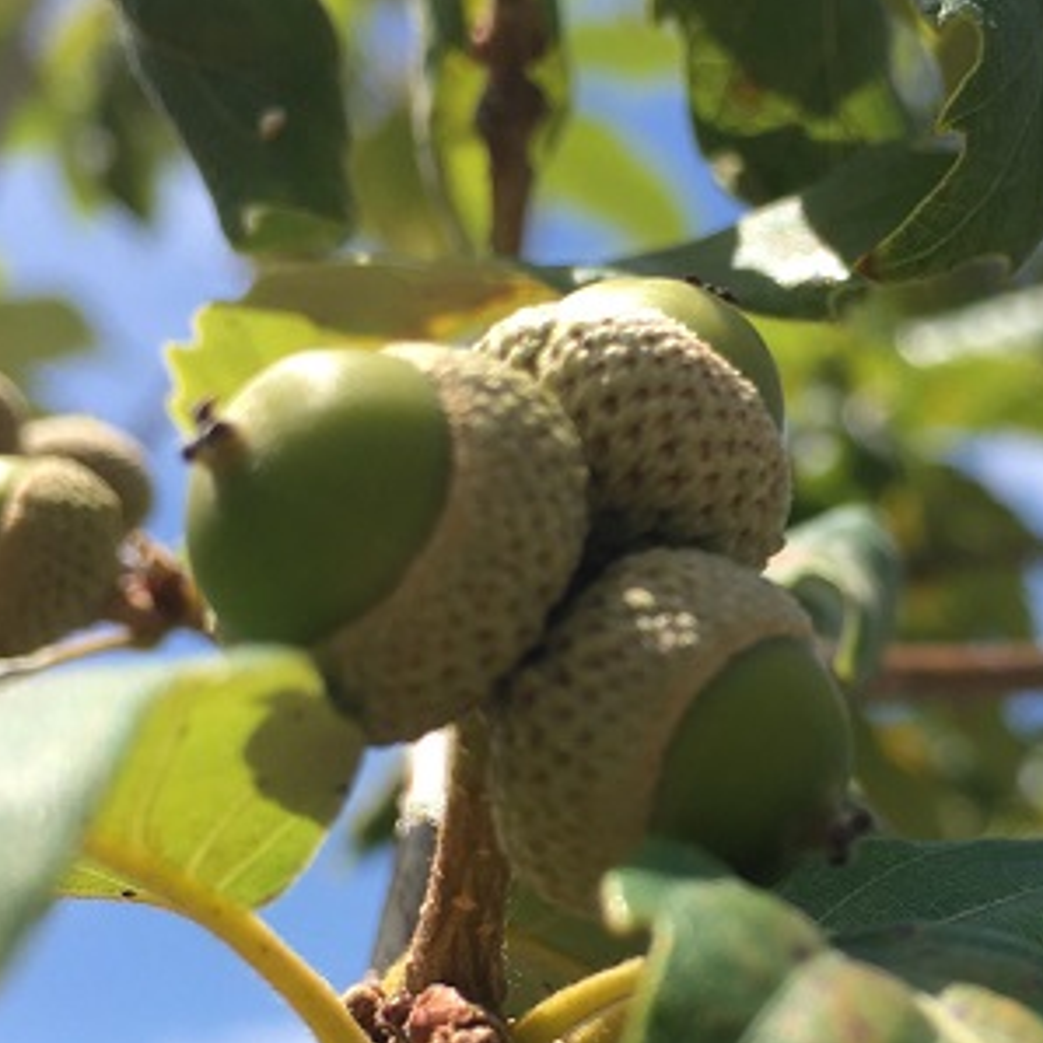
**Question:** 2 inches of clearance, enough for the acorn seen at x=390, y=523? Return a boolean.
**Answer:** True

